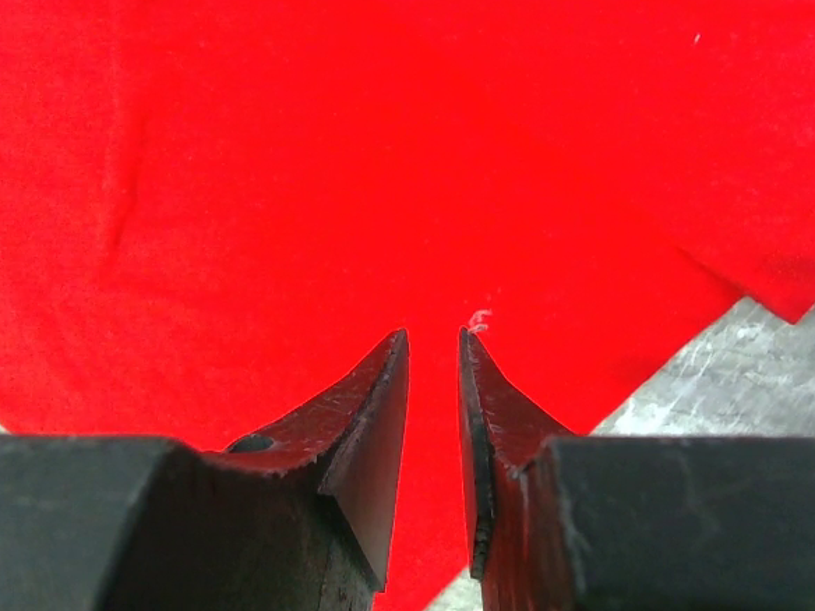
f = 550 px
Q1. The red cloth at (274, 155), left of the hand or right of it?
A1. left

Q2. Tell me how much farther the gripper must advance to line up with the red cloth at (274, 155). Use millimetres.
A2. 104

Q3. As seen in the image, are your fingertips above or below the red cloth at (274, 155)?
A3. below

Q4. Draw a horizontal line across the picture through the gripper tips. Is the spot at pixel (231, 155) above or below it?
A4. above

